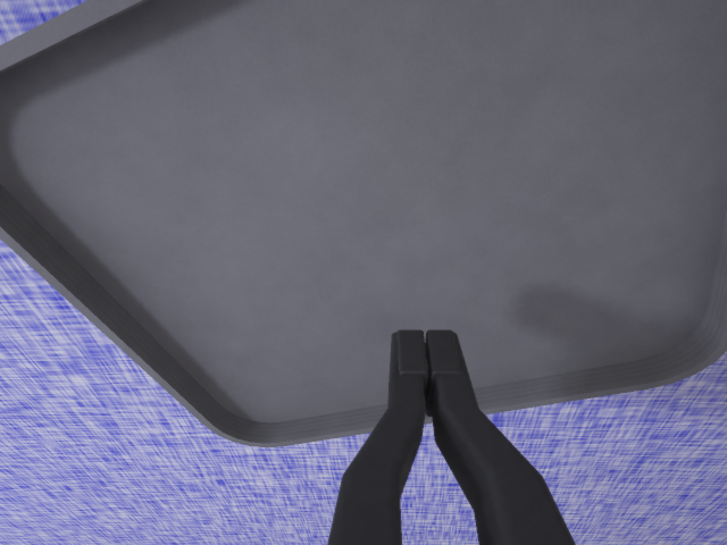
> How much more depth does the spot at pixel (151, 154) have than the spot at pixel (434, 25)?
roughly 3.0 centimetres
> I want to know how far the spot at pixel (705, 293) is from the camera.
roughly 18.5 centimetres
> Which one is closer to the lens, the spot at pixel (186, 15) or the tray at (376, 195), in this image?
the spot at pixel (186, 15)
